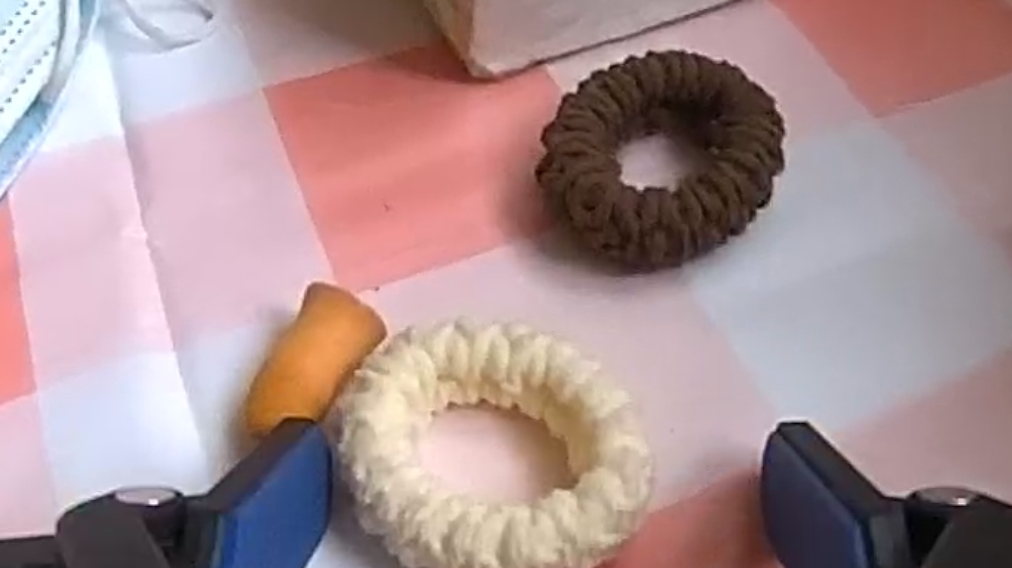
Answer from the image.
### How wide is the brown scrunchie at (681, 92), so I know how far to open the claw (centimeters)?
The brown scrunchie at (681, 92): about 4.0 cm.

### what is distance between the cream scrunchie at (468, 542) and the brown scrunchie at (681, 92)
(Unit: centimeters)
Around 9.7 cm, point to point.

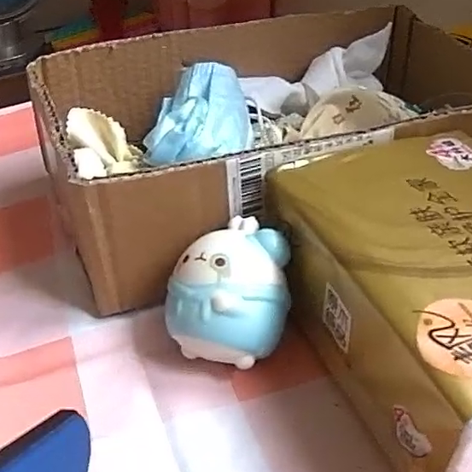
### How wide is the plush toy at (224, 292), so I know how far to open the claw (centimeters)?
The plush toy at (224, 292): about 4.3 cm.

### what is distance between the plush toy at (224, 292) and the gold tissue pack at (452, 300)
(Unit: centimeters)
Around 7.7 cm, point to point.

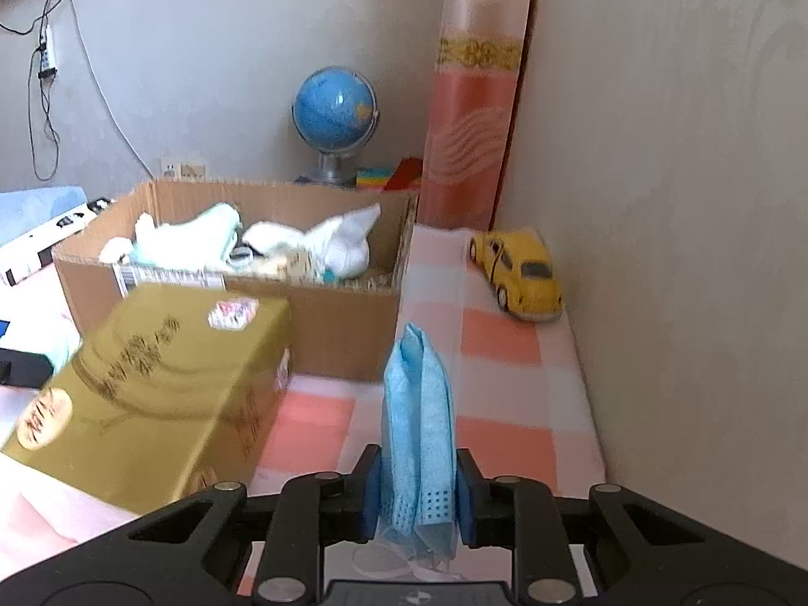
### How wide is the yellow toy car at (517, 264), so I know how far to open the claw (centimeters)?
The yellow toy car at (517, 264): about 5.1 cm.

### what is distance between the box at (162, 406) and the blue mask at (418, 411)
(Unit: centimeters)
Around 10.0 cm, point to point.

